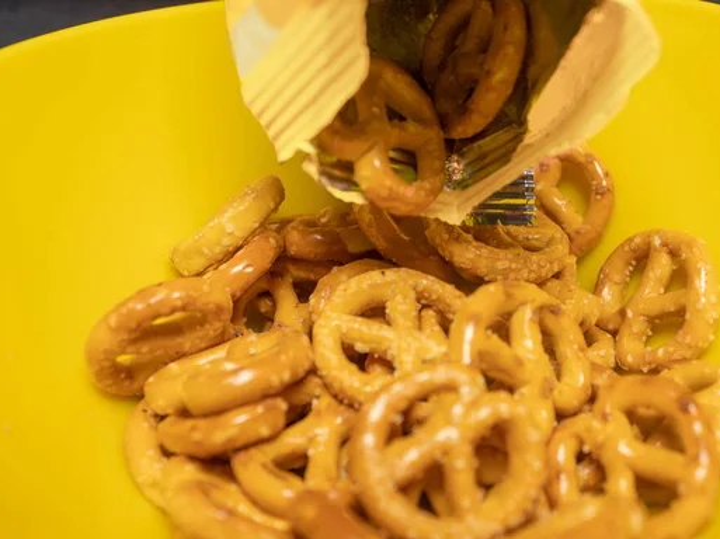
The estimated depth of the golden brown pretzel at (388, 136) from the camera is 31.2 cm.
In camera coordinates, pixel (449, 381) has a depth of 30.0 cm.
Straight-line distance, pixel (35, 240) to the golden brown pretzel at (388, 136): 11.4 cm.
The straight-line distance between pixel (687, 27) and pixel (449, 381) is 15.4 cm.
